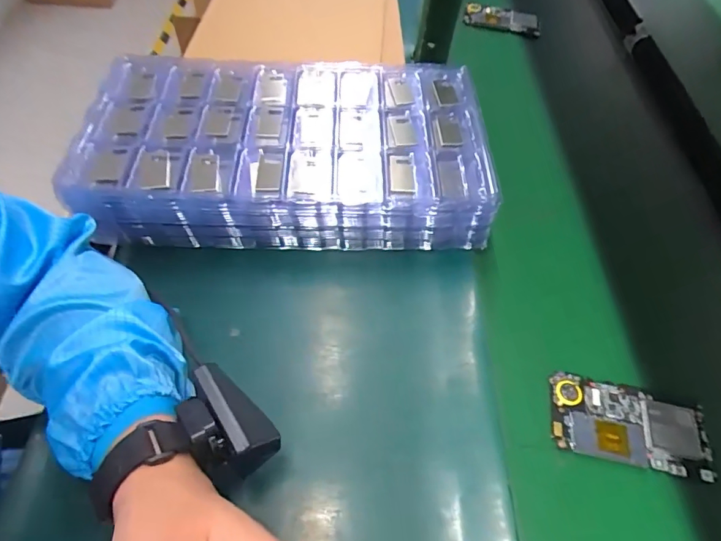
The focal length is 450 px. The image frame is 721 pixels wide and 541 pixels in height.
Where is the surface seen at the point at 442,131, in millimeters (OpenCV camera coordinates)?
(82, -139, 456)

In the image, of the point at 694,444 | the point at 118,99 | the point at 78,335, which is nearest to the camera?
the point at 78,335

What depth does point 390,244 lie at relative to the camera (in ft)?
1.46

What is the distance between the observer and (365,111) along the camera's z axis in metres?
0.47

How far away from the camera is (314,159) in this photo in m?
0.43

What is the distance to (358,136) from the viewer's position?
0.45m

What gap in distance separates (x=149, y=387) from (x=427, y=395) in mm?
208

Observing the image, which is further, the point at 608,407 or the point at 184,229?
the point at 184,229

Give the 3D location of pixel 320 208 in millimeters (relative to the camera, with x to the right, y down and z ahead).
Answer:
(-35, -54, 400)

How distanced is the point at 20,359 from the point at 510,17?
764mm

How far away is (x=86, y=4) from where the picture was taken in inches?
85.93

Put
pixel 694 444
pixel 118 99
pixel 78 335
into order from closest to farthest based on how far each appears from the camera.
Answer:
pixel 78 335 < pixel 694 444 < pixel 118 99

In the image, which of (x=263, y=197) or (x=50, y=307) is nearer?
(x=50, y=307)

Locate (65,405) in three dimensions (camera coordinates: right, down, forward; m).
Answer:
(-0.179, 0.082, 0.276)

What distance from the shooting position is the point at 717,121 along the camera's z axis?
0.87m

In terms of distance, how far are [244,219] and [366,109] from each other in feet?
0.57

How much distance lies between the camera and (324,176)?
0.42 m

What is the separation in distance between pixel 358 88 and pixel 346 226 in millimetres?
197

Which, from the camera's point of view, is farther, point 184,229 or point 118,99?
point 118,99

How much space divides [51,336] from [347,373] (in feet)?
0.72

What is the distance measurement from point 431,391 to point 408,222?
14.9 cm

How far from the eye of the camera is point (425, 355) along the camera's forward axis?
0.39 meters

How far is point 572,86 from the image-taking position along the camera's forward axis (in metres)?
0.74
